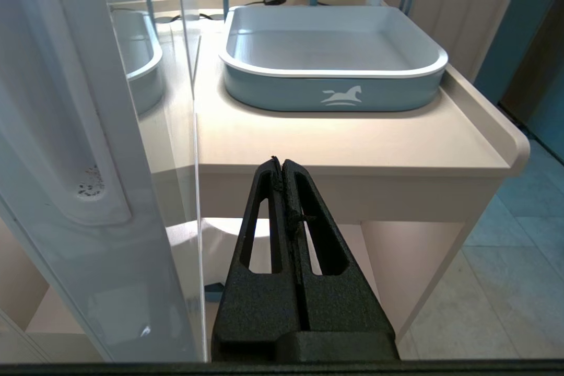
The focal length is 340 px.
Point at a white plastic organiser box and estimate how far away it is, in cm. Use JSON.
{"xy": [315, 58], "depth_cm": 63.8}
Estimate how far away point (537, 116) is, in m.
2.03
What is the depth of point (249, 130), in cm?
45.2
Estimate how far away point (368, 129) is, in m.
0.46
